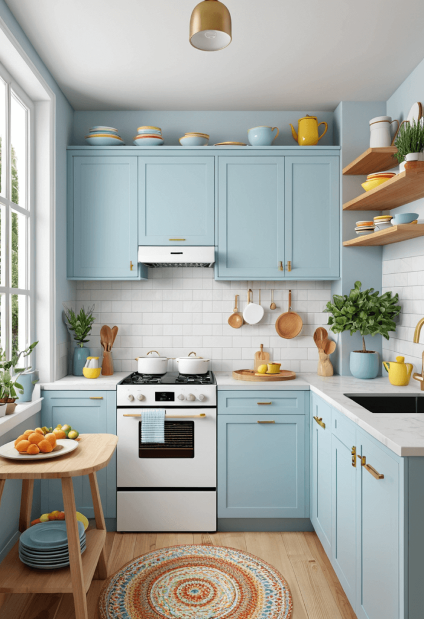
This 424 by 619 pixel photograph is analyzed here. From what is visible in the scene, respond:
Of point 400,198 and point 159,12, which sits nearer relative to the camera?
point 159,12

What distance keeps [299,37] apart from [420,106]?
0.82 metres

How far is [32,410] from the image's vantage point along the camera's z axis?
9.25ft

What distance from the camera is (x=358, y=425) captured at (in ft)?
6.80

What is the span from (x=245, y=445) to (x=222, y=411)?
0.27m

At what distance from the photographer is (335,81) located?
122 inches

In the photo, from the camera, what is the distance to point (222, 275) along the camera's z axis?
11.0 feet

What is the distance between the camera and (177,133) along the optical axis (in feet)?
11.7

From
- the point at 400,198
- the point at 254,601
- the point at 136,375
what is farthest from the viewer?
the point at 136,375

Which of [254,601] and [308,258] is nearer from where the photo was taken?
[254,601]

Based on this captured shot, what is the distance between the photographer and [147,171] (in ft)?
11.0

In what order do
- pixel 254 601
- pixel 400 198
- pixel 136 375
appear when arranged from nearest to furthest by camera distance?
pixel 254 601 → pixel 400 198 → pixel 136 375

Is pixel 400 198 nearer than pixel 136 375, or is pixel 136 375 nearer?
pixel 400 198

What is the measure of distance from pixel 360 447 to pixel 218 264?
1.72 meters

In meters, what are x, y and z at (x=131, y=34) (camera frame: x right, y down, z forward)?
(-0.43, -1.48, 2.53)

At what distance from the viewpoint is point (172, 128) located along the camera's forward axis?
3.56m

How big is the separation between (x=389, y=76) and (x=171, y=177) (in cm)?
156

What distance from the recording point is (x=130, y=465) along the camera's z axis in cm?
301

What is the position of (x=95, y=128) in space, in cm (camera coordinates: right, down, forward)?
(-83, -130, 336)

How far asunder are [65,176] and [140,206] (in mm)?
573

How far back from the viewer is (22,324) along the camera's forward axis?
9.69 feet

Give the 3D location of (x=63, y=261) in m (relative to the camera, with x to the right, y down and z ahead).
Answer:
(-1.04, -0.34, 3.29)

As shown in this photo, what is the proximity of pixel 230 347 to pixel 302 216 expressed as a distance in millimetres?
1126
